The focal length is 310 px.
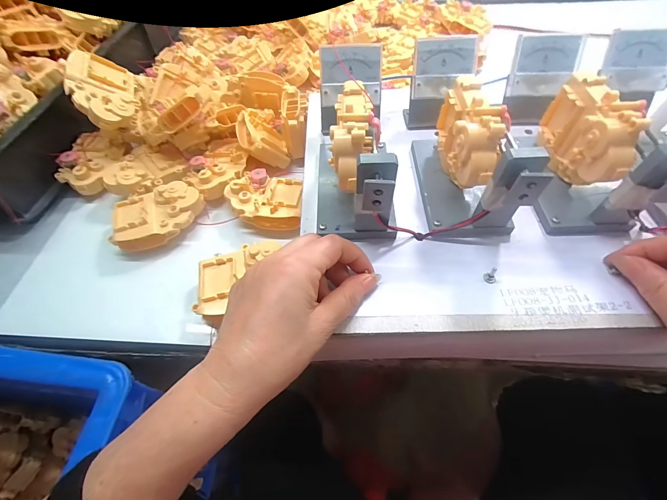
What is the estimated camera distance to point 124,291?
13.40 inches

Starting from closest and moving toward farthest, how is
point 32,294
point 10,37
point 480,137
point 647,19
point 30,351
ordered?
point 480,137
point 30,351
point 32,294
point 10,37
point 647,19

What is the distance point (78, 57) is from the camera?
0.370m

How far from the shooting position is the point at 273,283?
7.39 inches

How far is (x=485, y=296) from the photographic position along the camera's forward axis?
23.9 centimetres

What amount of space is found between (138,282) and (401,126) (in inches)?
13.47

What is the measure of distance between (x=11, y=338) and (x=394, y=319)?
0.357m

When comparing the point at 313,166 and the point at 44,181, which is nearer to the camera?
the point at 313,166

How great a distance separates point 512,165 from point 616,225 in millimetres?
135

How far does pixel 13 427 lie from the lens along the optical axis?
0.498 m

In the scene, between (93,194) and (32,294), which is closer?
(32,294)

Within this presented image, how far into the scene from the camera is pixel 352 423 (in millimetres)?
838

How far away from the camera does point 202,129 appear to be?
39.1cm

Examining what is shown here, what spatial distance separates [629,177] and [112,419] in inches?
16.91

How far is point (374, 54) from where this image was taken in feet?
1.030

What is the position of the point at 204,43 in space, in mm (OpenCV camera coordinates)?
(-239, -382, 577)

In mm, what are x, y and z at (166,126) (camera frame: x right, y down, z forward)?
(-200, -148, 374)

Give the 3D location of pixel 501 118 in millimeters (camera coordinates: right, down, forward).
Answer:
(126, -99, 235)

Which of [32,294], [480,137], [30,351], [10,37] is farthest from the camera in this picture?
[10,37]

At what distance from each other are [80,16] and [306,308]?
1.815ft

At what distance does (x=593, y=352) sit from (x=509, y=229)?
130 millimetres

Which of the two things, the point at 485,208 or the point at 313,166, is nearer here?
the point at 485,208

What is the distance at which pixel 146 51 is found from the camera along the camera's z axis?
53.9 centimetres
